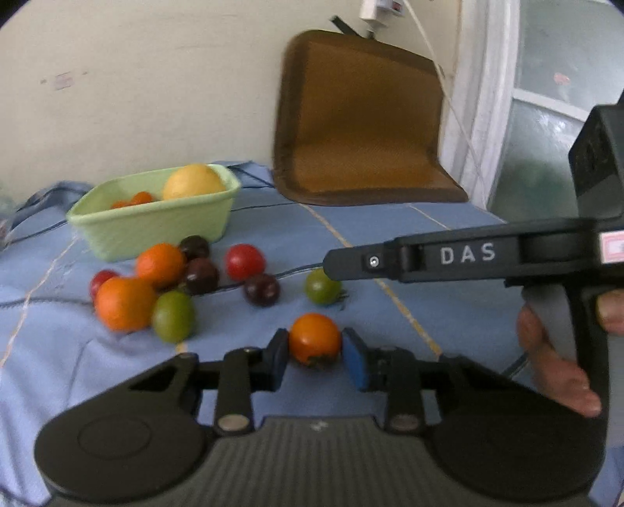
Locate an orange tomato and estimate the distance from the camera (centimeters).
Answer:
(314, 338), 13.8 centimeters

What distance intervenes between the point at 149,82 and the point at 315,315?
403 millimetres

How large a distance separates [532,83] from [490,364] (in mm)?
550

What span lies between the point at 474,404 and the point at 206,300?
177 millimetres

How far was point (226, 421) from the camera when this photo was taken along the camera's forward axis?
2.37 inches

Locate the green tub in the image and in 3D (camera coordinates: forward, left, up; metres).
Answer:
(156, 224), at (0.216, 0.137, 0.036)

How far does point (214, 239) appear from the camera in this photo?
10.30 inches

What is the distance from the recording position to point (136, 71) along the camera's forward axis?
0.277m

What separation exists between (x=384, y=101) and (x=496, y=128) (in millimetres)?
242

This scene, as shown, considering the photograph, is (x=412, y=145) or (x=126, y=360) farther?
(x=412, y=145)

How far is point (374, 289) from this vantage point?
223 mm

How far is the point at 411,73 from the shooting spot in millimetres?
437

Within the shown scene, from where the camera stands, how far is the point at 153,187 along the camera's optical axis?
32.7 cm

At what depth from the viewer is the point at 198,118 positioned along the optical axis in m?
0.365

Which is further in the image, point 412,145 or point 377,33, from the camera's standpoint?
point 412,145

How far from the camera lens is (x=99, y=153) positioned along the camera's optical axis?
0.315 meters

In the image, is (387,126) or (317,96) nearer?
(317,96)

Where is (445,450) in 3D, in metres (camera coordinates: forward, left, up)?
(0.048, -0.026, -0.038)

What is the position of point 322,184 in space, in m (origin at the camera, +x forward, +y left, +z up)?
(0.439, -0.004, 0.130)

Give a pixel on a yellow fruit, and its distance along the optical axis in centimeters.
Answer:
[194,182], 24.9 centimeters
